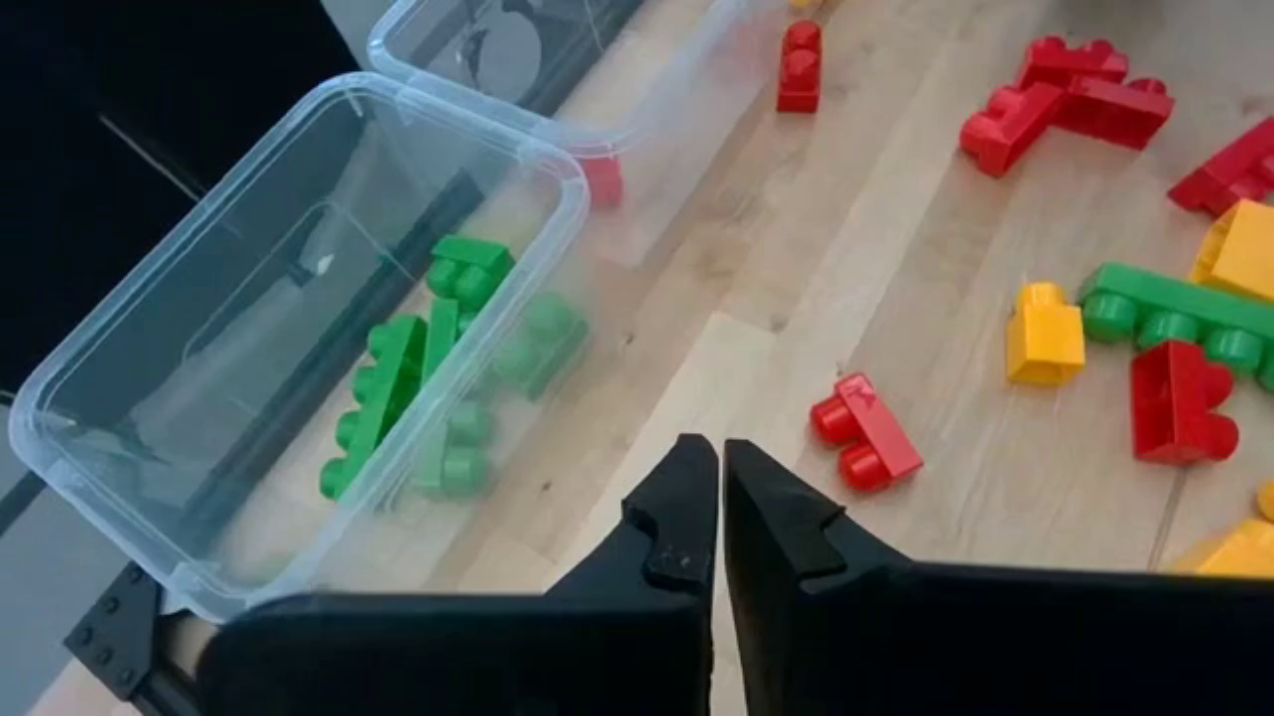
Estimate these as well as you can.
Q1. I need the length of the red block at pixel (1183, 436).
A1. The actual length of the red block at pixel (1183, 436) is close to 6.7 centimetres.

Q2. I need the length of the yellow block at pixel (1046, 325).
A2. The actual length of the yellow block at pixel (1046, 325) is close to 6.0 centimetres.

Q3. How far from the camera would you say the yellow block at pixel (1046, 325) is?
A3. The yellow block at pixel (1046, 325) lies at roughly 36.9 centimetres from the camera.

